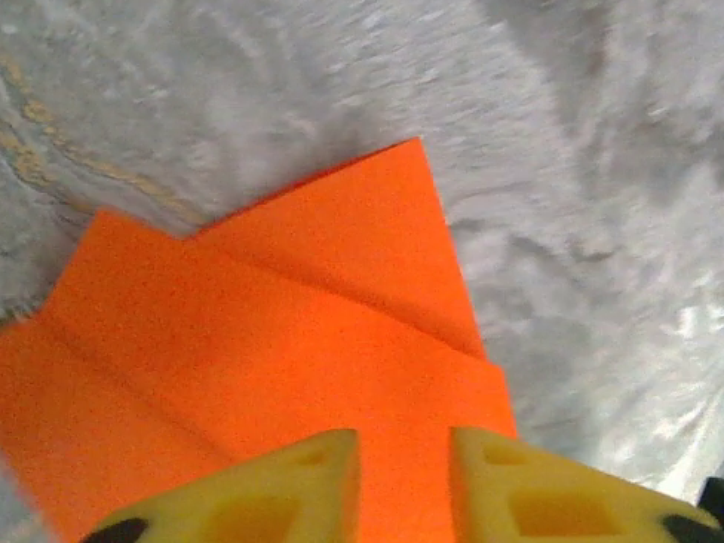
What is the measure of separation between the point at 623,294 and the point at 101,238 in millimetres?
233

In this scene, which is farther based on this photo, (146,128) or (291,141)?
(291,141)

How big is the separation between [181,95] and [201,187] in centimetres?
1.7

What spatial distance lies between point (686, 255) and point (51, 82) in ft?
1.05

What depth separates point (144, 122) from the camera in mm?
97

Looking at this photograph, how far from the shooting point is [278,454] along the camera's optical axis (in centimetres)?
8.2

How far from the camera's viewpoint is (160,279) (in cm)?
10.5

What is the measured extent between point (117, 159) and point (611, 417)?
0.27 m

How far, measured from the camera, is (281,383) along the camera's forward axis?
4.89 inches

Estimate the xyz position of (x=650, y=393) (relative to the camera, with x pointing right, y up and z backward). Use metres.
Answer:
(0.164, -0.070, -0.326)

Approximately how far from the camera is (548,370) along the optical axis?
8.91 inches

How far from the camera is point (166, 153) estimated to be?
0.332 ft

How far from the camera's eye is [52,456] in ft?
0.33

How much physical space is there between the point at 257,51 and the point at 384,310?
2.62 inches

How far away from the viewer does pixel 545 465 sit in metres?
0.08

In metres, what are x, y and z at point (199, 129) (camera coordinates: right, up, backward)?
(-0.029, 0.025, -0.104)

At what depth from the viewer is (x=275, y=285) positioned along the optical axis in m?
0.12

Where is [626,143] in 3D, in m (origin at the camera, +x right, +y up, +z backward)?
(0.106, 0.051, -0.225)

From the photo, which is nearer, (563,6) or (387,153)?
(387,153)

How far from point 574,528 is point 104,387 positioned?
0.08 metres

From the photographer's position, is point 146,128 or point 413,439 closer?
point 146,128

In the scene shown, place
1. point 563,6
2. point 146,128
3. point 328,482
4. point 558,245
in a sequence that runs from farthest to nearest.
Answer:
1. point 558,245
2. point 563,6
3. point 146,128
4. point 328,482

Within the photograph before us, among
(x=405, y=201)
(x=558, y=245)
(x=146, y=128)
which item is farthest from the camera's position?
(x=558, y=245)
